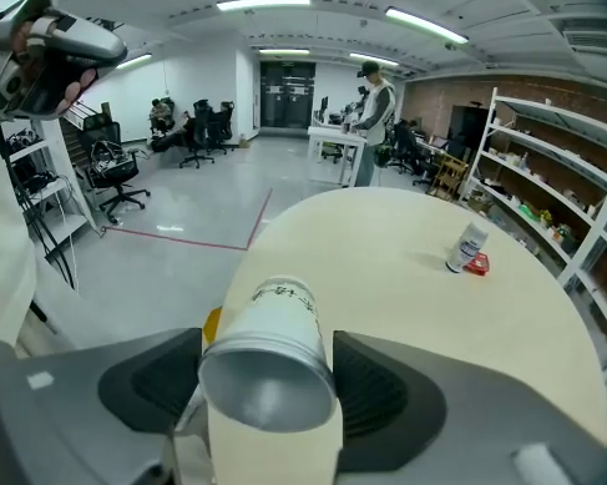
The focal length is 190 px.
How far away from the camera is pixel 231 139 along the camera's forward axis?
4.08 metres

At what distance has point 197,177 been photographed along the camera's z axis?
246.3cm

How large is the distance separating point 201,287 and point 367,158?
2.09 m

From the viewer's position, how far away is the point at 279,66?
423.4 centimetres

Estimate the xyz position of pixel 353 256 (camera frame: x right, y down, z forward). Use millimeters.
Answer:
(89, 24, 338)

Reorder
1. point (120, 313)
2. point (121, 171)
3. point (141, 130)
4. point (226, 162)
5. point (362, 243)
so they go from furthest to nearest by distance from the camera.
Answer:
point (141, 130), point (226, 162), point (121, 171), point (120, 313), point (362, 243)

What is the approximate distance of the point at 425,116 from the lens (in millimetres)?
4076

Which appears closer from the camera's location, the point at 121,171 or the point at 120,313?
the point at 120,313

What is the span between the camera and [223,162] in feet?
10.30

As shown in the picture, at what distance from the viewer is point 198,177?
246.7 centimetres

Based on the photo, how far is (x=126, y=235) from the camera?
1.27 metres

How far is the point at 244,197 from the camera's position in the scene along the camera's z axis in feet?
6.81

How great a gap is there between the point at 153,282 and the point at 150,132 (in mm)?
5361

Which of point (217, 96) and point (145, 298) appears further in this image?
point (217, 96)

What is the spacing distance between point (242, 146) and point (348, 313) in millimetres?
5018

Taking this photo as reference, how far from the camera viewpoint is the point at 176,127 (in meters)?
3.73

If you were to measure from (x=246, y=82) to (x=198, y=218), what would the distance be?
14.734 ft

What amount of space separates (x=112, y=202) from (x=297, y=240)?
98.06 inches

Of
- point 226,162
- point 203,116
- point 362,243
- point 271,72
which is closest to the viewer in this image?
point 362,243

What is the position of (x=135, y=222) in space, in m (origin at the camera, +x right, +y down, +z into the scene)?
(-1.680, -0.202, 1.433)

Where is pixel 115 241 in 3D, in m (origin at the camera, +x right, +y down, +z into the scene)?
(-1.672, -0.005, 1.184)

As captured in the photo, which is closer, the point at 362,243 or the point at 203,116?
the point at 362,243

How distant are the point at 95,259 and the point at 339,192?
1.87 m
